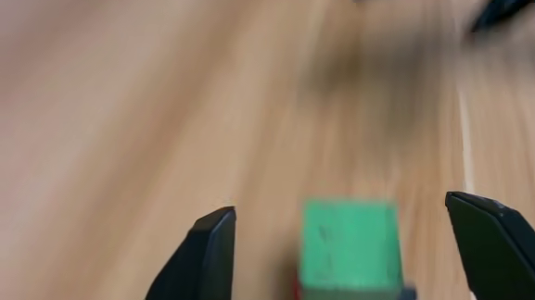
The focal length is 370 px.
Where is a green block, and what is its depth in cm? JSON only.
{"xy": [350, 257], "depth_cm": 15.9}
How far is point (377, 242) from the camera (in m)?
0.163
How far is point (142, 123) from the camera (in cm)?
28.9
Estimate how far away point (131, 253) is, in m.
0.230
